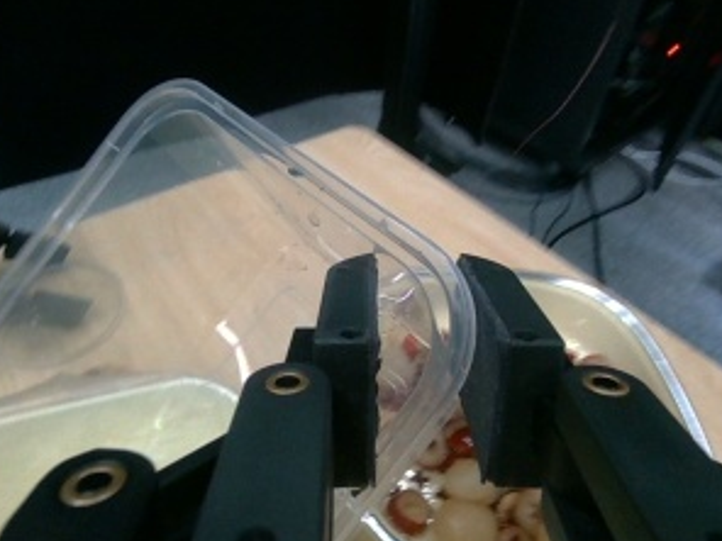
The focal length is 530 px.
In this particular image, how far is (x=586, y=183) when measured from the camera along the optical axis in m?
1.708

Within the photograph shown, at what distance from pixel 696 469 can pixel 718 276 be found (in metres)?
1.654

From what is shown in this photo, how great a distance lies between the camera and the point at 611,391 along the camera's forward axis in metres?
0.070

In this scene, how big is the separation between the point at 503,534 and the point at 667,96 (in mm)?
1928

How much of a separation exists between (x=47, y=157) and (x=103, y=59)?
264 millimetres

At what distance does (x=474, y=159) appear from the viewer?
5.685 ft

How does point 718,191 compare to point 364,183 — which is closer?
point 364,183

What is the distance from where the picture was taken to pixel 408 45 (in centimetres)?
139.7

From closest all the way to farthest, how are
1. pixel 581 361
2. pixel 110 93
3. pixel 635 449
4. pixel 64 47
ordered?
pixel 635 449, pixel 581 361, pixel 64 47, pixel 110 93

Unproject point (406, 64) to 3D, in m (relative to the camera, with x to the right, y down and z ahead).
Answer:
(0.122, -0.557, 1.438)

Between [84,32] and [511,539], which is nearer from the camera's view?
[511,539]

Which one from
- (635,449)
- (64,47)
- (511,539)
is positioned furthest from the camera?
(64,47)

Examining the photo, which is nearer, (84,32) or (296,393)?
(296,393)

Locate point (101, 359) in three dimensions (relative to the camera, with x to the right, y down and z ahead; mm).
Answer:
(-184, 63, 375)

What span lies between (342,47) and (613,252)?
96.7cm

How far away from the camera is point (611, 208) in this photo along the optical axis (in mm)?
1620

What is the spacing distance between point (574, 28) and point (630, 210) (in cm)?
60.8

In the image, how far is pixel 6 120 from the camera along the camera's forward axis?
113.1cm

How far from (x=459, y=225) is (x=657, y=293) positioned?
1.101 m

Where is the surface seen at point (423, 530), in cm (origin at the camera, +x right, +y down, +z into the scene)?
(2.3, 9.4, 19.1)

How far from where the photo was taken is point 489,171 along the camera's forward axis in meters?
1.706

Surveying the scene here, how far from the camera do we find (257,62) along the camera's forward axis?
1416 mm

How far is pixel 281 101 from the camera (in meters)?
1.537
